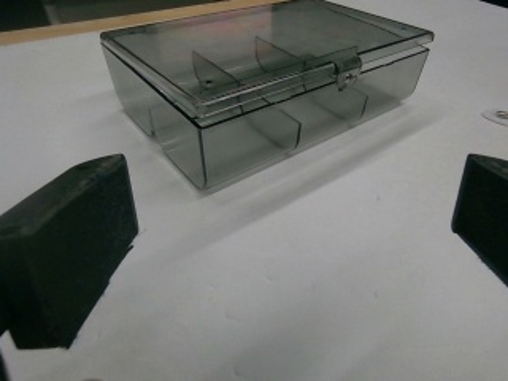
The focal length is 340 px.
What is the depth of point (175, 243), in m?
0.16
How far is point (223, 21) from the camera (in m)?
0.25
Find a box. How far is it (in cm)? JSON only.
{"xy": [246, 83], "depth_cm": 16.3}
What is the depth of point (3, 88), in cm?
24.9
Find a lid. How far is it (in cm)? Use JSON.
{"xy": [178, 53], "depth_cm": 22.4}
